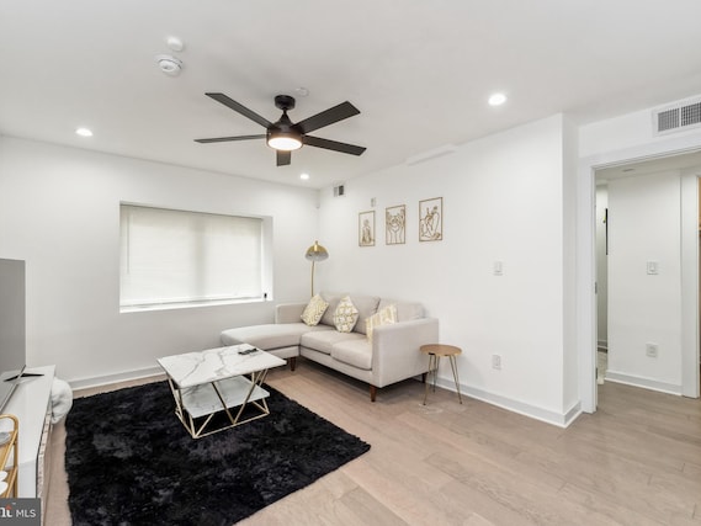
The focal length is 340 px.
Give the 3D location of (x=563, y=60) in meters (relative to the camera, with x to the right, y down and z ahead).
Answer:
(1.30, -1.23, 2.08)

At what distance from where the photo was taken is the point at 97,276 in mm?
3683

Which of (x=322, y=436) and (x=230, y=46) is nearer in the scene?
(x=230, y=46)

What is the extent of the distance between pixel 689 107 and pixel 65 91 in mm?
4528

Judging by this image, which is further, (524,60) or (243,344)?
(243,344)

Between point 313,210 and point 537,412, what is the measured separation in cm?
400

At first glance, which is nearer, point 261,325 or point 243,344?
point 243,344

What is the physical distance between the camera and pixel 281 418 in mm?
2868

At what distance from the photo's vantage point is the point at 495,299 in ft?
10.5

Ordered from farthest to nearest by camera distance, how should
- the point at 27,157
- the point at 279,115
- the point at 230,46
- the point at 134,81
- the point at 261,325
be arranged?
the point at 261,325 → the point at 27,157 → the point at 279,115 → the point at 134,81 → the point at 230,46

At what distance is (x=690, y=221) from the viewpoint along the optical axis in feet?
11.3

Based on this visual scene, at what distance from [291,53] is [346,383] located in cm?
311

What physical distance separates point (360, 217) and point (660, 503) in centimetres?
381

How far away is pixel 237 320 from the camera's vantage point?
4645 mm

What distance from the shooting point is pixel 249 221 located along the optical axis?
5063mm

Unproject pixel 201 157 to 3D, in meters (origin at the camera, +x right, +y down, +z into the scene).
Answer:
(-1.70, -1.21, 3.87)

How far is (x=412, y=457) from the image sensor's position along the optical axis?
2306 millimetres

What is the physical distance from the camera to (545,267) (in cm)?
287

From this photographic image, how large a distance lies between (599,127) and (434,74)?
1.78 meters

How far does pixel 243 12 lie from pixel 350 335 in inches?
127

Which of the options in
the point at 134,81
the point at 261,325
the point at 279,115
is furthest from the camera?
the point at 261,325

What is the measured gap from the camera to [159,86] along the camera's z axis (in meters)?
2.36

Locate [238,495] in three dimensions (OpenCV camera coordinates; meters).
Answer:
(-0.63, 1.31, 1.92)
